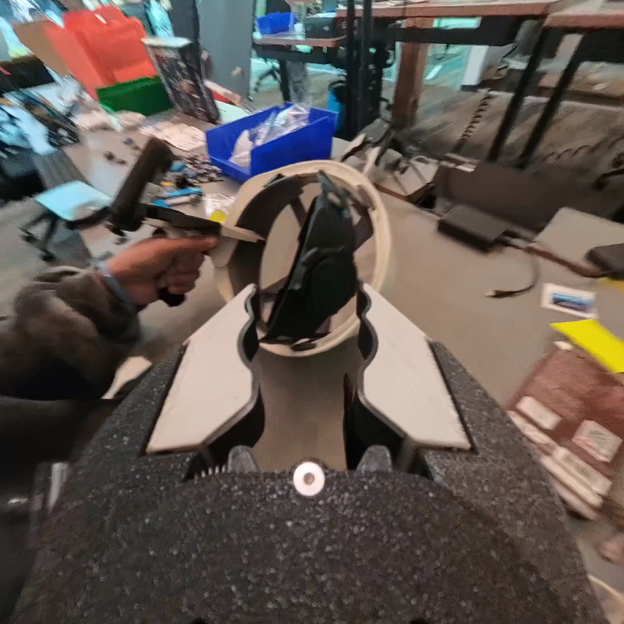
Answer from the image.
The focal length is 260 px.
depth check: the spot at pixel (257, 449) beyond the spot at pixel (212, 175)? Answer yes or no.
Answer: no
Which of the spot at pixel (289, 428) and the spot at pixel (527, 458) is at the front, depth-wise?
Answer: the spot at pixel (527, 458)
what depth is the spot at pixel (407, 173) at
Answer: 658mm
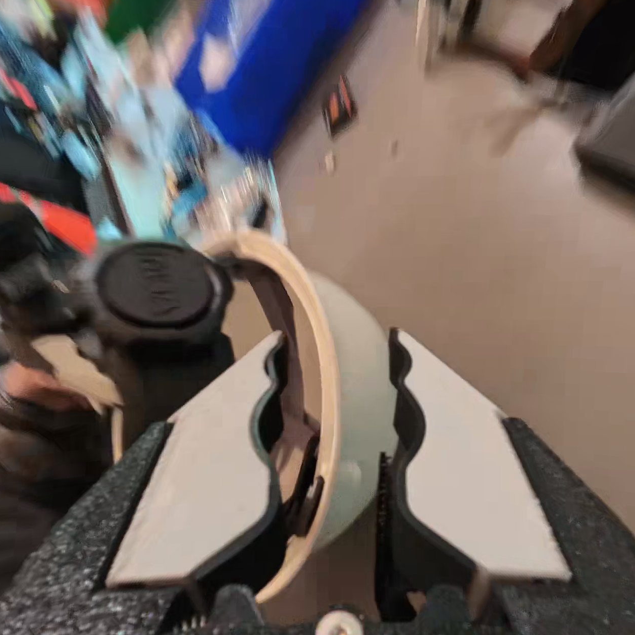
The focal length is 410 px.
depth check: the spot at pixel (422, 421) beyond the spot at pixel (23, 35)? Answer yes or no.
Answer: no
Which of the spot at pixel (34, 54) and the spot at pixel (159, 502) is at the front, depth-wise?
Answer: the spot at pixel (159, 502)
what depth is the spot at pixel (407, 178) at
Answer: 415mm
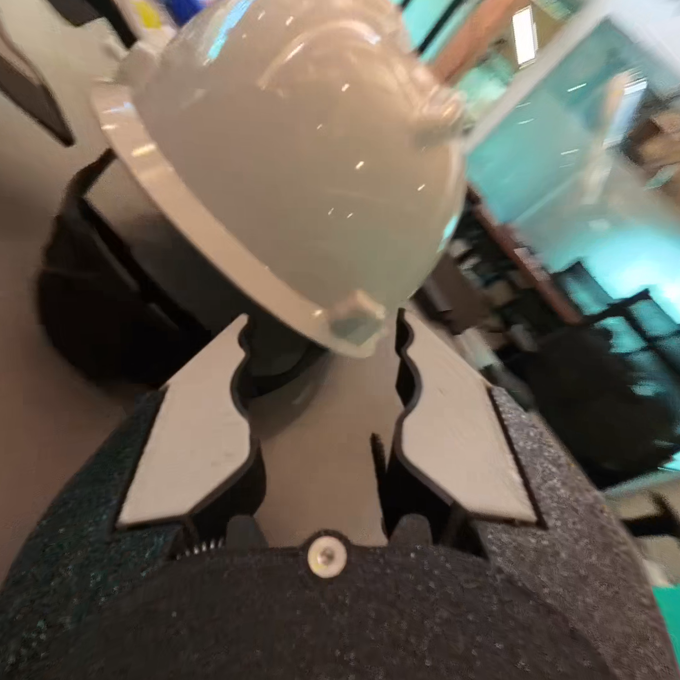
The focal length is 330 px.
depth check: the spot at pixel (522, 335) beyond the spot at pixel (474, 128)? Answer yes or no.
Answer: no
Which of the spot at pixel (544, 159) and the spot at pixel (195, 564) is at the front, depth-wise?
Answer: the spot at pixel (195, 564)
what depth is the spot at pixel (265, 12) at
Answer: 126mm
